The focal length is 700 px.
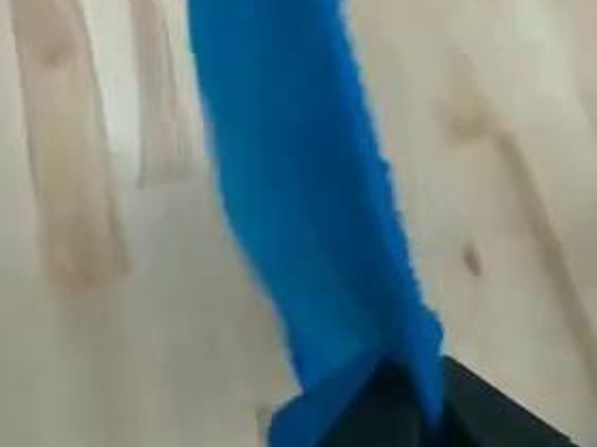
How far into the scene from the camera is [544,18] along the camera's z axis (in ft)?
1.39

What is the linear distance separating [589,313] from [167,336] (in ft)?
0.70

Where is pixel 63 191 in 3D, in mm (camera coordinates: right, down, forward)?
(-124, -16, 387)

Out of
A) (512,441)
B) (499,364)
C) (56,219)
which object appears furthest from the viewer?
(56,219)

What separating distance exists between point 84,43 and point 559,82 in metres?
0.28

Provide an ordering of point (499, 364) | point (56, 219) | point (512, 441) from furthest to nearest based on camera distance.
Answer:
point (56, 219)
point (499, 364)
point (512, 441)

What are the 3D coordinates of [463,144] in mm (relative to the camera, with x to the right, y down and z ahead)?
(93, -44, 388)

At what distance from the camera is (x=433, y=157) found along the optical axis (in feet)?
1.27

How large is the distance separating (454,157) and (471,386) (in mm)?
310

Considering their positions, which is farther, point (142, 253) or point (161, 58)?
point (161, 58)

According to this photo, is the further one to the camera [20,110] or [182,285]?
[20,110]

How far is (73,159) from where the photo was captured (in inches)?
15.53

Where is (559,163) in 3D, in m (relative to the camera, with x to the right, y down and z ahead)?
(0.147, -0.034, 0.381)

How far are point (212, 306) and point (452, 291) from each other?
12.2 cm

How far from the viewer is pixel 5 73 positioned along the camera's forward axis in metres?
0.42

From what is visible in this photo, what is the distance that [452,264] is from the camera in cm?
36.0

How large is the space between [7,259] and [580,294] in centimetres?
29.6

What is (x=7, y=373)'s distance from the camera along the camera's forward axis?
347mm

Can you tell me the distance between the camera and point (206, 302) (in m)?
0.36

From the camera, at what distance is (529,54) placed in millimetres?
411

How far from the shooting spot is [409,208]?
0.38 m

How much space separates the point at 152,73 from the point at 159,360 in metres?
0.17

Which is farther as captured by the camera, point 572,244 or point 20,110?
point 20,110
